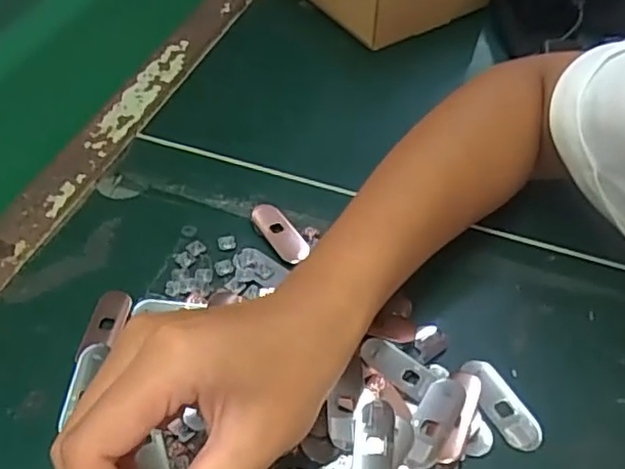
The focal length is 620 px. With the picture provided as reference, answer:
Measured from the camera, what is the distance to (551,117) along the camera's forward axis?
345 millimetres

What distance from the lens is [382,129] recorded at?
0.486m

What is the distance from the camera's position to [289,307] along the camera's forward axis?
25.2cm

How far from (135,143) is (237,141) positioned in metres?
0.073

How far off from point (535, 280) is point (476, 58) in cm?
23.5

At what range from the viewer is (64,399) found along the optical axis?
30.8cm

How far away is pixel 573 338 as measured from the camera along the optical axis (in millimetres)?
340

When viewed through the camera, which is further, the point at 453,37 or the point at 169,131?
the point at 453,37

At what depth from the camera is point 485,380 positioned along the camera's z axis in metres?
0.318

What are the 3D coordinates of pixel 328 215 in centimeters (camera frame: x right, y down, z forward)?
(1.0, -1.2, 39.4)

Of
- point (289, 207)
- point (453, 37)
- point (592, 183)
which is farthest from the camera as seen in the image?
point (453, 37)

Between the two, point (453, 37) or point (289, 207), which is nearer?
point (289, 207)

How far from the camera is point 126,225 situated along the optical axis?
15.22 inches

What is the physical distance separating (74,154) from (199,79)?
11.8 centimetres

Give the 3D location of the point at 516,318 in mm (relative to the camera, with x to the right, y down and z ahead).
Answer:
(111, 46, 346)

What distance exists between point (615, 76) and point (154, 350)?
26.6cm

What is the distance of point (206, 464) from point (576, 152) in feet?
0.831

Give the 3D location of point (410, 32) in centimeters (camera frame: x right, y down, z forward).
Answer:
(8.2, -16.9, 52.3)

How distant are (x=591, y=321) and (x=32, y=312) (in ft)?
1.016

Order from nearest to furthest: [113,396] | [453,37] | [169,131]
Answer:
1. [113,396]
2. [169,131]
3. [453,37]

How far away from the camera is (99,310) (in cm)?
34.1

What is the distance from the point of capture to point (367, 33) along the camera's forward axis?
0.508 m

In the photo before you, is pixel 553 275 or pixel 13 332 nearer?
pixel 13 332
